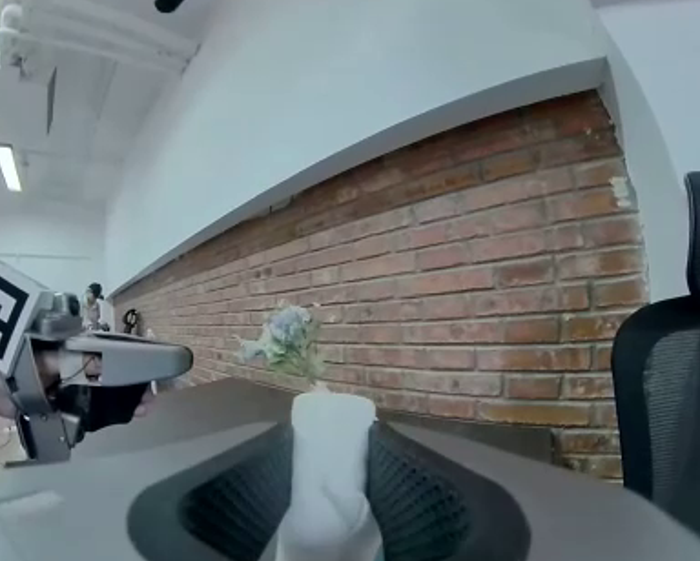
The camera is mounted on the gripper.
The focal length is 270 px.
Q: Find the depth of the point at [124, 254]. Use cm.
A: 225.2 cm
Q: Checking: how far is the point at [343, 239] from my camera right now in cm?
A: 77.6 cm
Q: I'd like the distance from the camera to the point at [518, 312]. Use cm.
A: 50.8 cm
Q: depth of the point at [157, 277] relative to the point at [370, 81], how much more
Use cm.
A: 131.4 cm
